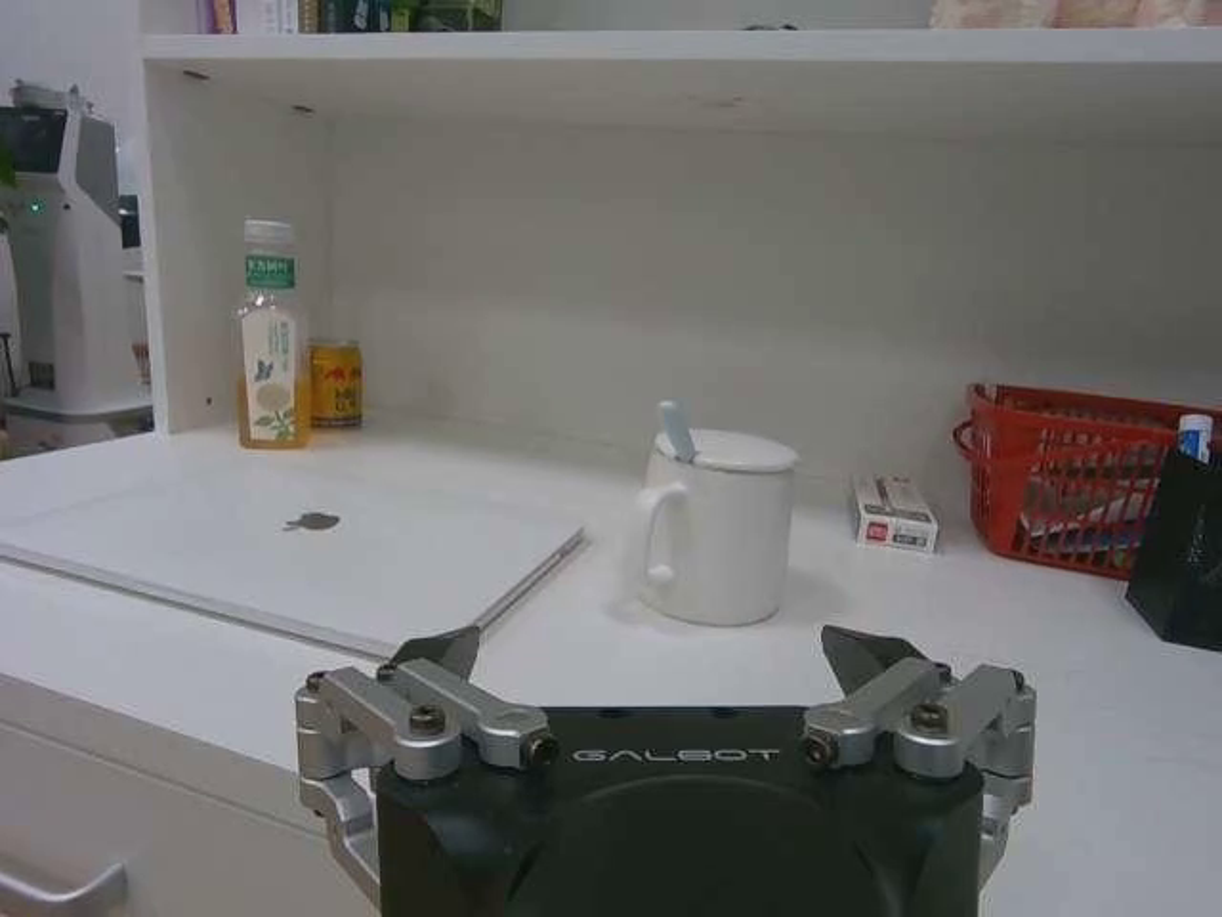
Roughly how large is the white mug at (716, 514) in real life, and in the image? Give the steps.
True size ≈ 11.4 cm
Opposite edges: (694, 623), (734, 433)
Apparent size = sqrt((734 - 694)^2 + (623 - 433)^2) = 194 px
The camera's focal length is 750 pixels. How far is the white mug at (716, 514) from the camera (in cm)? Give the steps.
Depth = focal length * true size / apparent size = 750 * 11.4 / 194 = 44.1 cm
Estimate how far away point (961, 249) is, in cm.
68.0
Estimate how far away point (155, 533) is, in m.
0.453
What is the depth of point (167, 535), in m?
0.451
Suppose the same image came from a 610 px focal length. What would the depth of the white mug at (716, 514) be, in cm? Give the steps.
Depth = focal length * true size / apparent size = 610 * 11.4 / 194 = 35.8 cm
